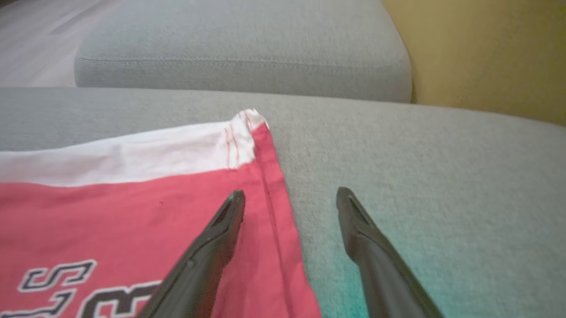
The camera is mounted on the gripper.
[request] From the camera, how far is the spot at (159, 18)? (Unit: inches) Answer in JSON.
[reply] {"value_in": 15.6}
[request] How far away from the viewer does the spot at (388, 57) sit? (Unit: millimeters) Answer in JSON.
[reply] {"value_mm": 345}
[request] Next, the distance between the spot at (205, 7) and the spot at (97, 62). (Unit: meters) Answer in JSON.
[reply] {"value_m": 0.195}
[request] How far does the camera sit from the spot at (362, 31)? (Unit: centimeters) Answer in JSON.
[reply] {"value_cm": 37.3}
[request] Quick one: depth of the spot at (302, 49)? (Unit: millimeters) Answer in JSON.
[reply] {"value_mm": 338}
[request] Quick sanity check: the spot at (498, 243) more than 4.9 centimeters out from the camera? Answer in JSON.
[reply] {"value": true}
